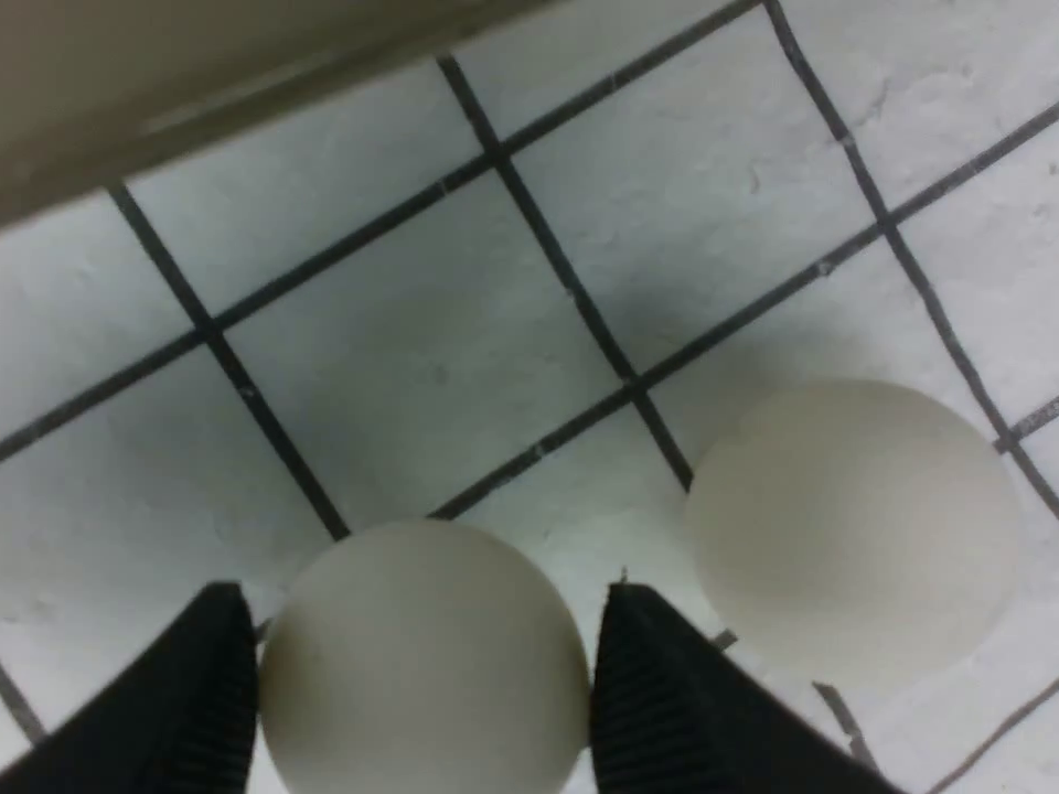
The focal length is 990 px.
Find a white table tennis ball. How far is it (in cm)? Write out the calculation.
Position in the image: (423, 682)
Edges: (263, 657), (584, 657)
Size in pixels = 584 - 263 = 321 px
True size ≈ 3.6 cm
Distance from the camera = focal length · true size / size in pixels = 990 · 3.6 / 321 = 11.1 cm
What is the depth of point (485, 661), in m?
0.104
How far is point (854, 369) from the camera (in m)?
0.147
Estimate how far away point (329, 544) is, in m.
0.131
